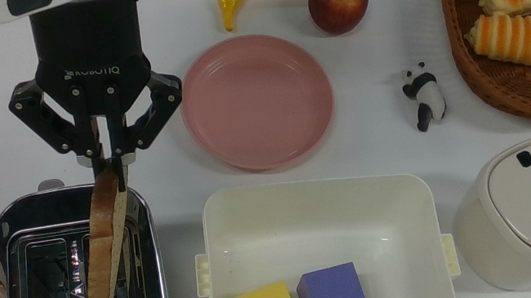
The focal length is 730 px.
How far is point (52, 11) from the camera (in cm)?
47.6
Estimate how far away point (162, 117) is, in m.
0.558
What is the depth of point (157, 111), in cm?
55.4
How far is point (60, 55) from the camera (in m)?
0.496
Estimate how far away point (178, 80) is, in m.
0.561
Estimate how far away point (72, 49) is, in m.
0.491
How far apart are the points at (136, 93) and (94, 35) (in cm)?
7.0
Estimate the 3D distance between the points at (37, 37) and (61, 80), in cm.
4.1
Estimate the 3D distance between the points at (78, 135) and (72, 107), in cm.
3.0
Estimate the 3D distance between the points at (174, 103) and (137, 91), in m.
0.029
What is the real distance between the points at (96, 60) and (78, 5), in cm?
3.8
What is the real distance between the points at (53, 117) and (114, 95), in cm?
6.2
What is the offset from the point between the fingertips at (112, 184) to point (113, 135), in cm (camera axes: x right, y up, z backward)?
0.9, 3.9, 4.4
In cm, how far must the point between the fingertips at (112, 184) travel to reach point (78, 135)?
6.2
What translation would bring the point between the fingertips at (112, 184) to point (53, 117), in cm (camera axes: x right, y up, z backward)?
-3.8, 5.3, 4.4
